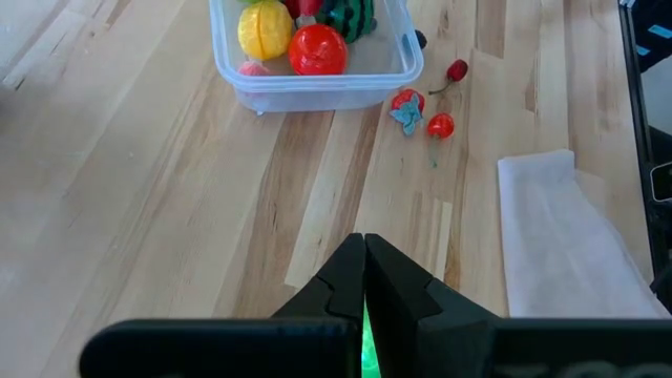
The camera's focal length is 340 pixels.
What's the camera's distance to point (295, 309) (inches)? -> The depth is 2.4 inches.
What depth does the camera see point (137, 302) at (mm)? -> About 235 millimetres from the camera.
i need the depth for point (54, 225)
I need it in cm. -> About 24.0 centimetres.
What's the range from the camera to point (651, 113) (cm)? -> It's 43.5 centimetres away.
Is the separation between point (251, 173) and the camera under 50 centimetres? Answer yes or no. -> Yes
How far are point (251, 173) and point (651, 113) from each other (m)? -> The distance is about 0.507 metres.
